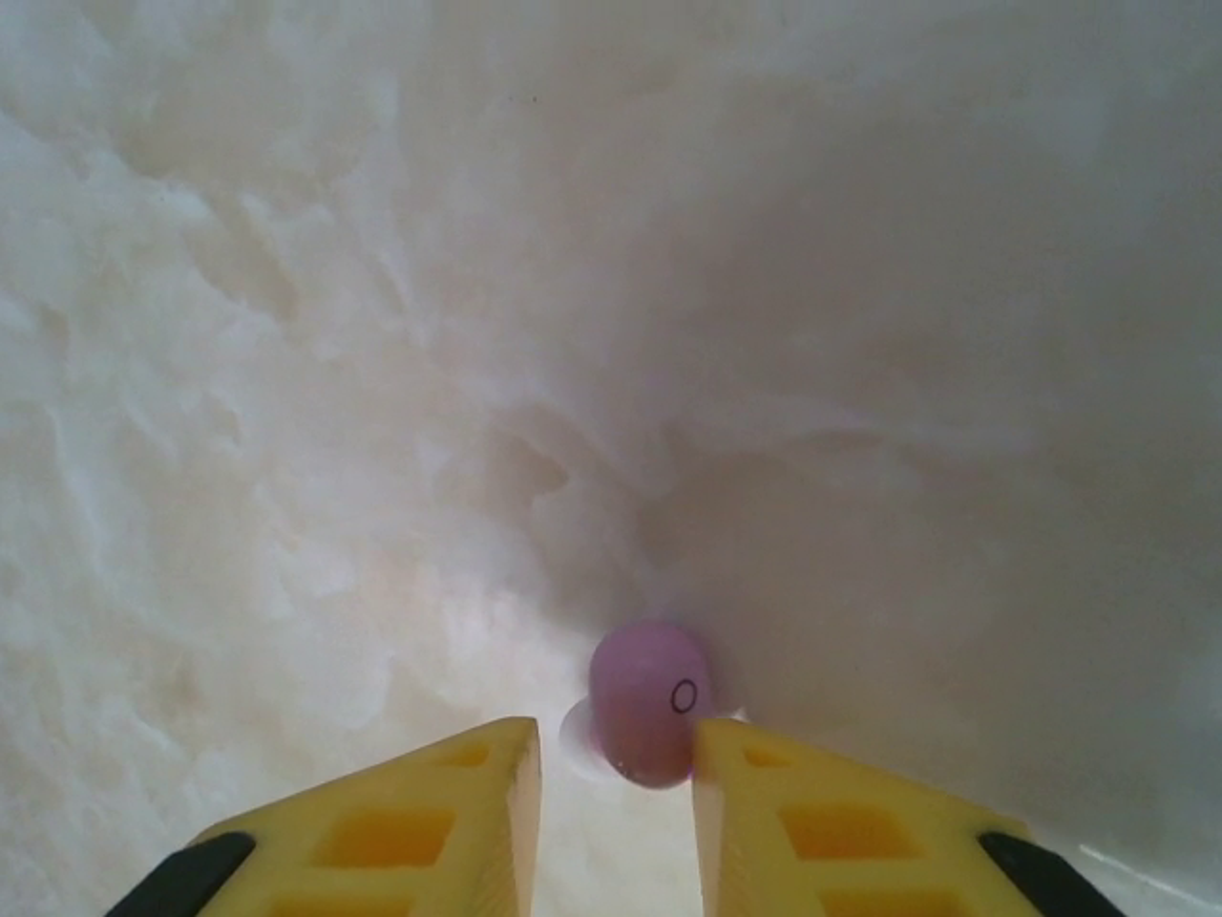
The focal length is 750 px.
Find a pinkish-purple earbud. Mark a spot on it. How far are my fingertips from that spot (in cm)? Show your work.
Where the fingertips would meet: pixel (616, 750), depth ~ 9.3 cm
Pinkish-purple earbud: pixel (650, 698), depth ~ 9.3 cm
Ahead = object depth - fingertip depth = 9.3 - 9.3 = 0.0 cm
Right of the fingertips ~ 0.4 cm
Down from the fingertips ~ -0.7 cm
Straight-line distance = sqrt(ahead**2 + right**2 + down**2) = sqrt(0.0**2 + 0.4**2 + (-0.7)**2) = 0.8 cm
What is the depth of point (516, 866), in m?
0.075
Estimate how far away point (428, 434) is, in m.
0.115
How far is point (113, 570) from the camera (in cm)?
16.9
